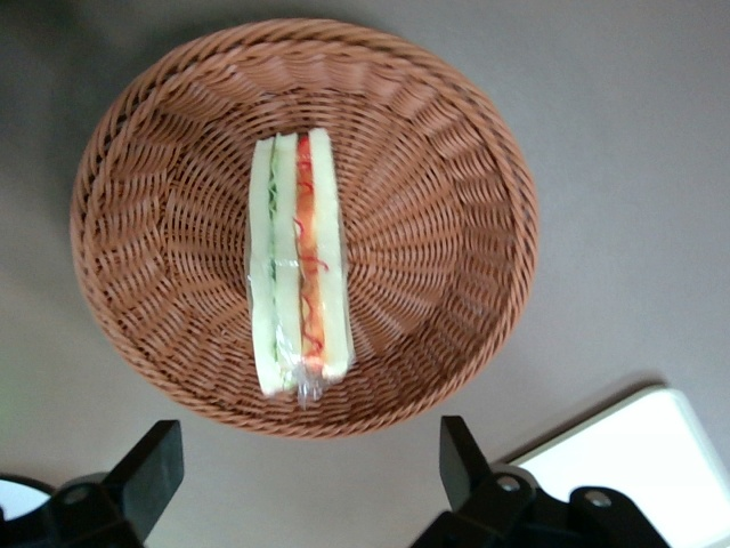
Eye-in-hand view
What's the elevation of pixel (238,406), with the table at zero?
around 1.9 inches
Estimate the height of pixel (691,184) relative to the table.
around 0.0 inches
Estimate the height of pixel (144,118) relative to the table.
around 1.8 inches
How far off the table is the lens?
around 12.1 inches
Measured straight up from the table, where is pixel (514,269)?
around 2.3 inches
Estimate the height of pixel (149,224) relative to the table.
around 0.6 inches
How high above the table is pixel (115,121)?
around 1.9 inches
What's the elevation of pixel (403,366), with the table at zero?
around 1.1 inches
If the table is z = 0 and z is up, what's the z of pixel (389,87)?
around 1.2 inches
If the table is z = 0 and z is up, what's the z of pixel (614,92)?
around 0.0 inches
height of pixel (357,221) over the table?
around 0.6 inches
